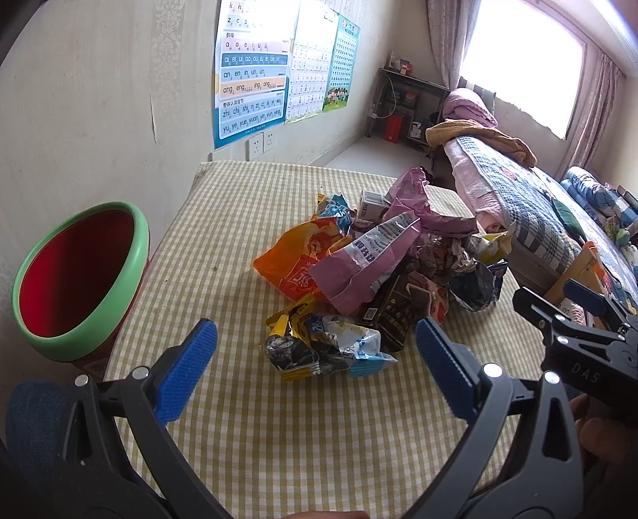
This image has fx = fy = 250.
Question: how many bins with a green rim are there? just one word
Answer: one

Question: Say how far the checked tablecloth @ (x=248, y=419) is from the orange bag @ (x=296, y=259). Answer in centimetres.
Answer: 16.0 centimetres

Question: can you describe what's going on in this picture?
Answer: a pile of crumpled wrappers and packets sits on a table with a checked cover, with black gripper jaws reaching in from the bottom of the view. a green-rimmed bin with a red inside stands to the left of the table. behind it there's a bed with rumpled bedding, a bright window with curtains and calendar sheets on the wall.

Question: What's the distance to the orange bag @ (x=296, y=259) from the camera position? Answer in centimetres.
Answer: 24.9 centimetres

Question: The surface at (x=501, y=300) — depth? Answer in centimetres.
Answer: 27.7 centimetres

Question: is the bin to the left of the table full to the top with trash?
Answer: no, there's no trash piled up to its rim.

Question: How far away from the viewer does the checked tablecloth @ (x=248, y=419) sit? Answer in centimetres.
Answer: 15.4 centimetres

